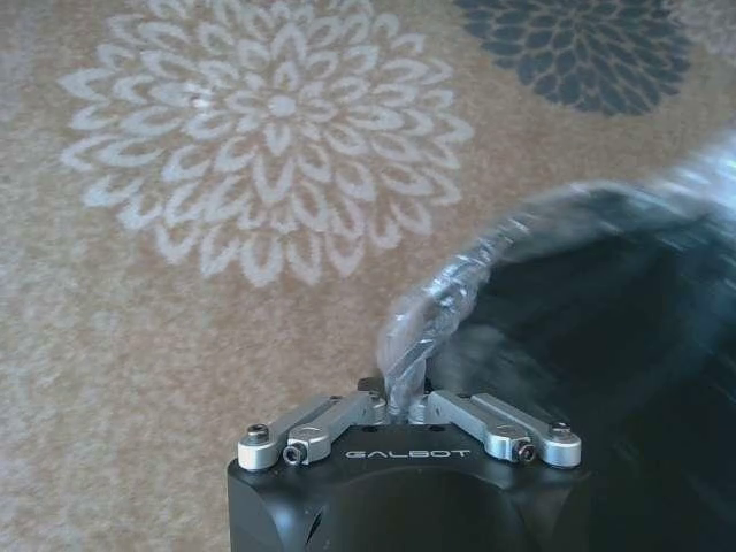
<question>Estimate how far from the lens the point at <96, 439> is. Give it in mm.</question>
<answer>About 367 mm from the camera.</answer>
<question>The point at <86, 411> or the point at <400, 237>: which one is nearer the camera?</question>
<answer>Should be the point at <86, 411>.</answer>
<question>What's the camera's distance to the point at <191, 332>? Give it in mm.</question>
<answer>Roughly 411 mm.</answer>
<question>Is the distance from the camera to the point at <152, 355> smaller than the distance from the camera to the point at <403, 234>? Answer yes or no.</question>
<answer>yes</answer>
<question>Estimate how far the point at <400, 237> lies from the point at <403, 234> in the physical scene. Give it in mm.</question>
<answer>Around 5 mm, point to point.</answer>
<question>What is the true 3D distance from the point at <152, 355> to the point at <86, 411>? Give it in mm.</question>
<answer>65 mm</answer>
